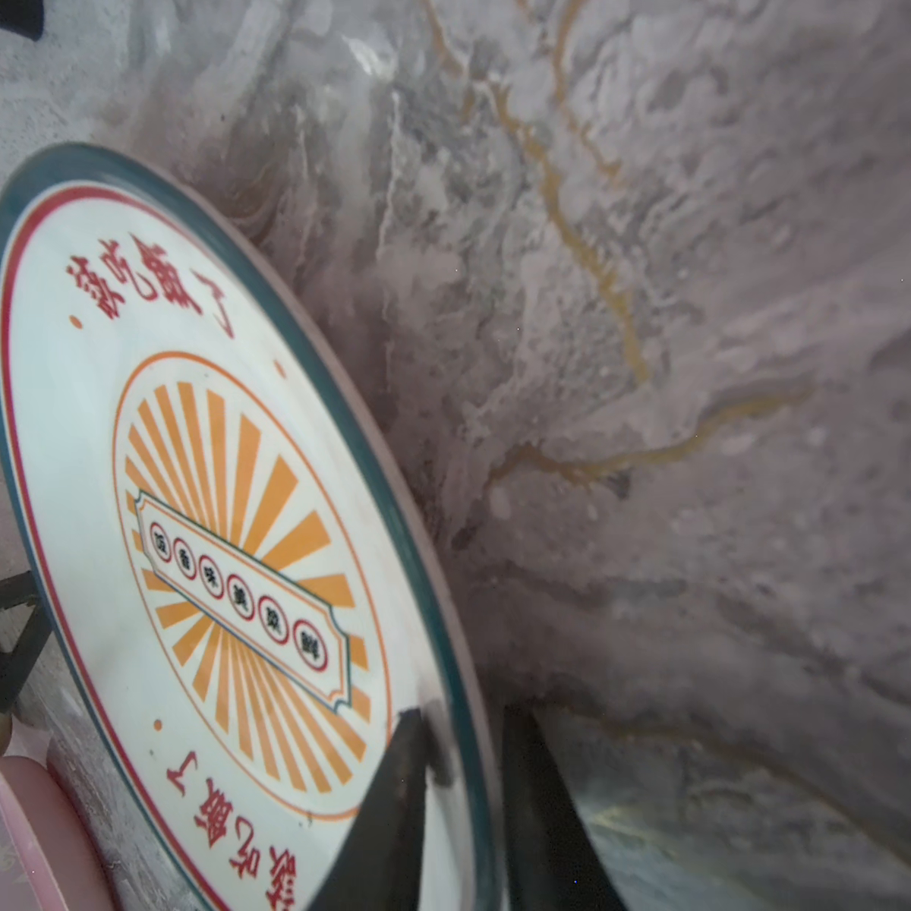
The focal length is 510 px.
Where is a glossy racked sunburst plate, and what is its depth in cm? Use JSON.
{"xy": [229, 548], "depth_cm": 13.4}
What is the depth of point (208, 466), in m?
0.129
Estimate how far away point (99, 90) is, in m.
0.129
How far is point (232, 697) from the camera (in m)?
0.154
